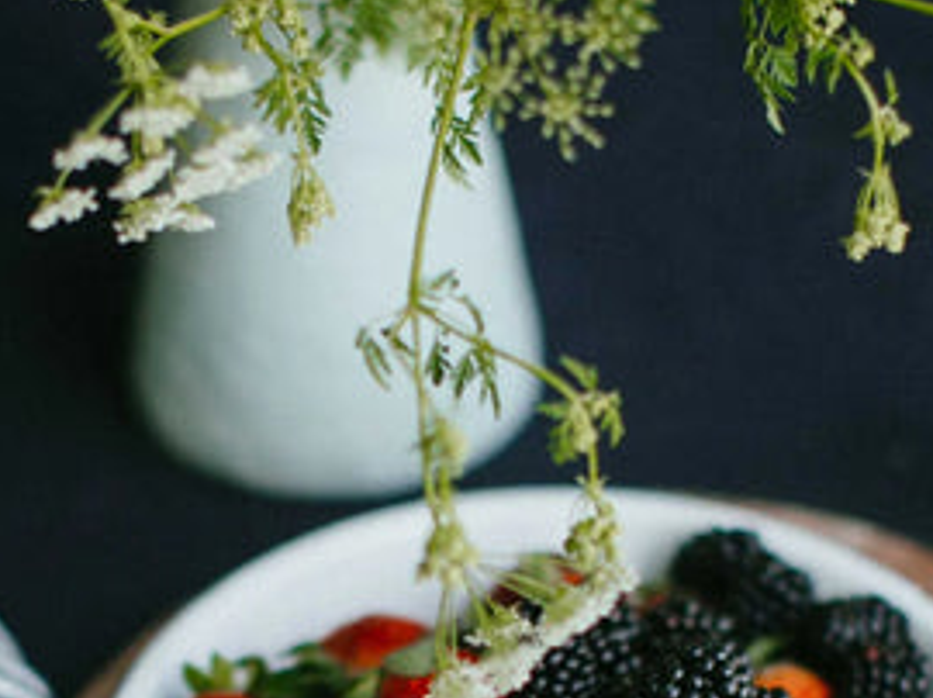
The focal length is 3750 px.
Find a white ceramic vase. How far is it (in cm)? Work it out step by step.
Position in the image: (312, 305)
Endpoints: (181, 457), (495, 136)
Size in pixels = √((495 − 181)² + (457 − 136)²) = 449 px
Physical size ≈ 12.8 cm
Depth = focal length × physical size / size in pixels = 3750 × 12.8 / 449 = 106.9 cm
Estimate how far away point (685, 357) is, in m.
1.157
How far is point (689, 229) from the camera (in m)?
1.208
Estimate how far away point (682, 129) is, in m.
1.253
